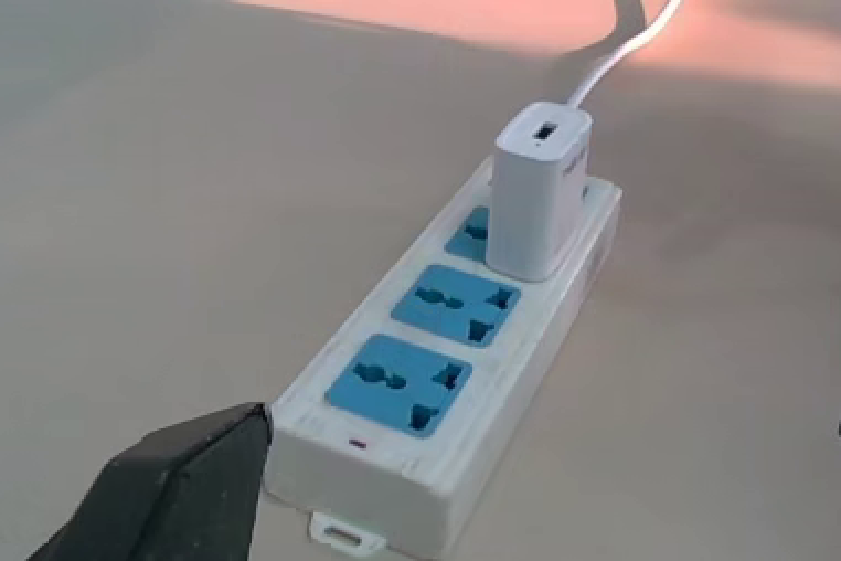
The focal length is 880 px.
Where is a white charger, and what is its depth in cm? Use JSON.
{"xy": [544, 146], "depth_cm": 27.9}
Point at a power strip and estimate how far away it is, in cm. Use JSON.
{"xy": [396, 422], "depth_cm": 25.1}
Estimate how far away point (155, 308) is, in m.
0.334
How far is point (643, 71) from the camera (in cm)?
52.7
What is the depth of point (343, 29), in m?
0.547
